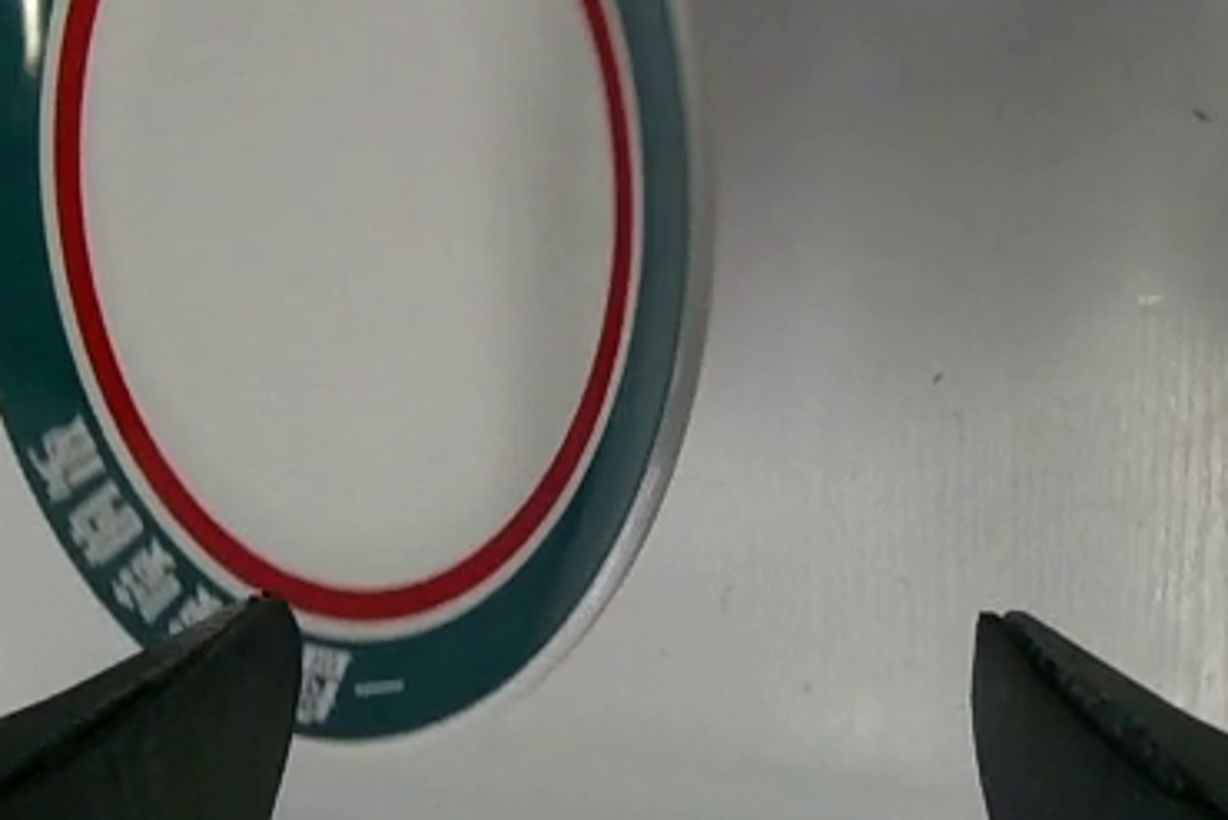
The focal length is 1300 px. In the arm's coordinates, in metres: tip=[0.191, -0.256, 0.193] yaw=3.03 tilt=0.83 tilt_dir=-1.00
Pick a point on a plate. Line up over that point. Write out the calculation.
Plate: pixel (343, 174)
Where the gripper would land: (1124, 383)
Gap right in the picture ≈ -0.113 m
Gap up in the picture ≈ 0.046 m
Picture right, in the arm's axes = (cos(yaw), sin(yaw)) = (cos(3.03), sin(3.03)) = (-0.994, 0.111)
Picture up, in the arm's axes = (-sin(yaw), cos(yaw)) = (-0.111, -0.994)
Move = gap right × picture right + gap up × picture up = -0.113 × (-0.994, 0.111) + 0.046 × (-0.111, -0.994) = (0.107, -0.058) m
Goal = tip + move = (0.191, -0.256) + (0.107, -0.058) = (0.298, -0.314) m
Length of the move = √(0.107² + (-0.058)²) = 0.122 m
Already lined up (within 0.02 m)? 0.122 ≥ 0.02, so no
